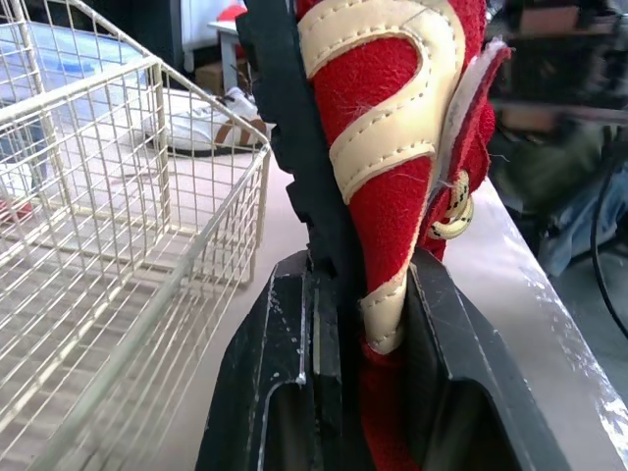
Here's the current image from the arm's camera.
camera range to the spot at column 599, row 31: 12.5 cm
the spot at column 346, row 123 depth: 6.9 cm
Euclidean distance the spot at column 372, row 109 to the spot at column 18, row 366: 22.9 cm
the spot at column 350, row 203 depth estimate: 7.1 cm
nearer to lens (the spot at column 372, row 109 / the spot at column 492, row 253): The spot at column 372, row 109
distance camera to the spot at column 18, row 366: 19.6 cm
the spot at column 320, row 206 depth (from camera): 7.5 cm
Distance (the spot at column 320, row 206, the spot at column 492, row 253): 32.6 cm
